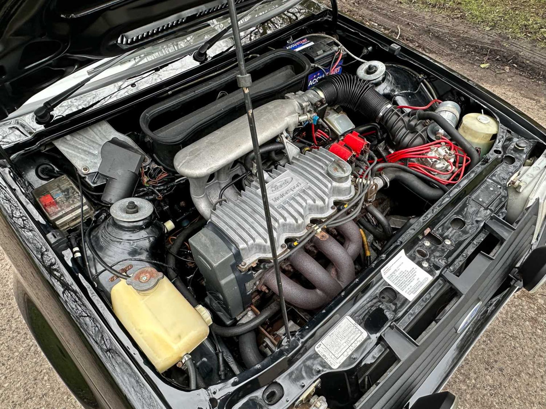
Ranking the spot at pixel <450, 201> and the vin plate located at <341, 342> by depth, the farther comes out as the spot at pixel <450, 201>.
Comparing the spot at pixel <124, 248> with the black plastic cover located at <220, 102>, the nearer to the camera is the spot at pixel <124, 248>.
From the viewpoint of this photo, the black corrugated air hose located at <372, 107> is 166 cm away.
In this photo, of the spot at pixel <457, 81> and the spot at pixel <412, 247>, the one closer to the camera is the spot at pixel <412, 247>.
The spot at pixel <457, 81> and the black plastic cover located at <220, 102> sit about 80 cm from each other.
